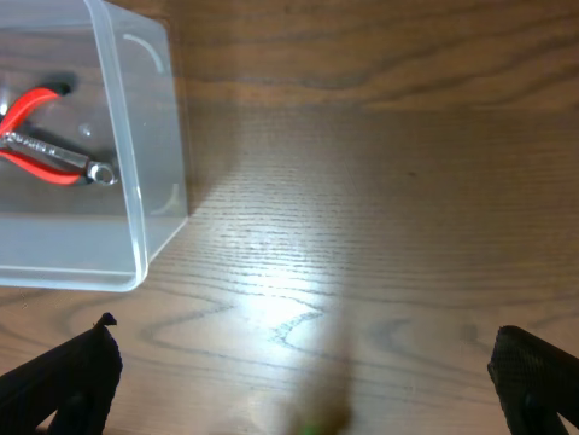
measured fingertip distance to the container located at 30,233 (m)	0.35
